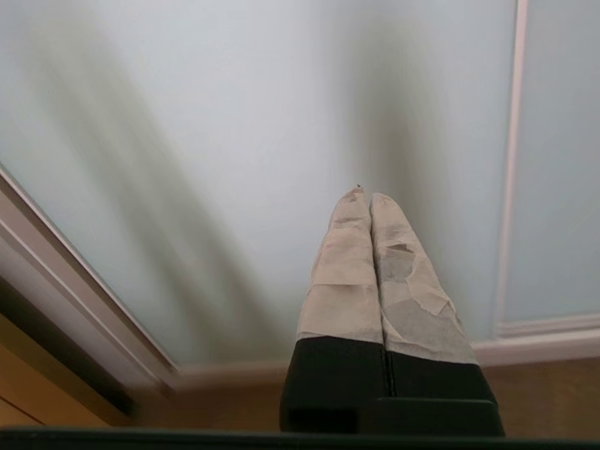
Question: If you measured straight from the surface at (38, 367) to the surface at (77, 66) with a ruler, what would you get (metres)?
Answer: 0.636m

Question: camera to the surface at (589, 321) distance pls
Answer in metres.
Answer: 0.860m

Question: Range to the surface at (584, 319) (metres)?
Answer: 0.857m

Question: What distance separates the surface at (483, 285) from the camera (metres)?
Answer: 0.794m

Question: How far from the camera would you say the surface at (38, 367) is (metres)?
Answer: 0.865m

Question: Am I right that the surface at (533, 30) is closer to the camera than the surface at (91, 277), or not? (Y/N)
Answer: Y

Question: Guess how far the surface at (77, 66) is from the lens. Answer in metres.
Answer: 0.578m

